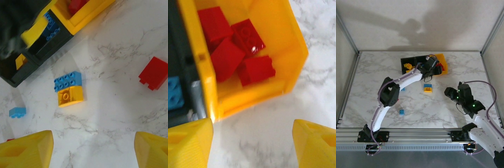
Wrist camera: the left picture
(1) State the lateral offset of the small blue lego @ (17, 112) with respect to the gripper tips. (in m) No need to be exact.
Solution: 0.21 metres to the left, more or less.
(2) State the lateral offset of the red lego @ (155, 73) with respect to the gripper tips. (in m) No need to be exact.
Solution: 0.09 metres to the right, more or less.
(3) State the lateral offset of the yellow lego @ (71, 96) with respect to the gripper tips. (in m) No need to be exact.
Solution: 0.05 metres to the left, more or less.
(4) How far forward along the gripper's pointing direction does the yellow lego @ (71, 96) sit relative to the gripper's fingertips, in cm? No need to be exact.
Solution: Something like 17 centimetres.
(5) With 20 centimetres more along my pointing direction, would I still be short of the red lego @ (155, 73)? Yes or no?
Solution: No
